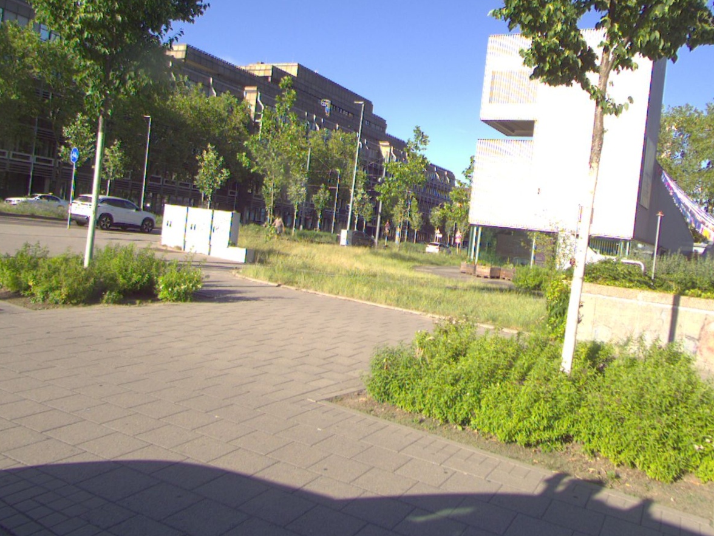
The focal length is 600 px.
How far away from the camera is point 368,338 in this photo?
7.69 meters

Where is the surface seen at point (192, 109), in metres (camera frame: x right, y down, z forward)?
(-18.86, -17.63, 70.72)

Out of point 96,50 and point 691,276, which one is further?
point 691,276

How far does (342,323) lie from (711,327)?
5.01 m

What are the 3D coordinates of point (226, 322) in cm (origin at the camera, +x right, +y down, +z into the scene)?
(-162, 65, 778)

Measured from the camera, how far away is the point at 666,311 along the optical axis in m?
8.02

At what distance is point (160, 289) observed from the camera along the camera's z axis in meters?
8.69

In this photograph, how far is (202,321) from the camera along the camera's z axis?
7671mm

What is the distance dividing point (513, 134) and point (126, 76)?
106ft

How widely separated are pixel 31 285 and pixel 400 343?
476 cm

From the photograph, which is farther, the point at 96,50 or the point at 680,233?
the point at 680,233

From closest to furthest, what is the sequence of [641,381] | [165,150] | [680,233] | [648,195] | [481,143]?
[641,381], [648,195], [481,143], [680,233], [165,150]

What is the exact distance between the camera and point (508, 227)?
34.0 metres

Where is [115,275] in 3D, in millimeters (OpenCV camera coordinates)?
(-3357, 91, 8756)

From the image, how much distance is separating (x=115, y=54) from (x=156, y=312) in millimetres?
3741

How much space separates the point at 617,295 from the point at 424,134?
1204 inches

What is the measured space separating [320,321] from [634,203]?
1041 inches

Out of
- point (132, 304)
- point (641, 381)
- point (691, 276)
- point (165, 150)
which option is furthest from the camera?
point (165, 150)

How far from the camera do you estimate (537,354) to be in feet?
19.4

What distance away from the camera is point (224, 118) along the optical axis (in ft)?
266

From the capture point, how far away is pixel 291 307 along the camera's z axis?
9.44 metres

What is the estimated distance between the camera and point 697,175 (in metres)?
62.9

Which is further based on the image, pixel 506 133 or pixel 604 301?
pixel 506 133
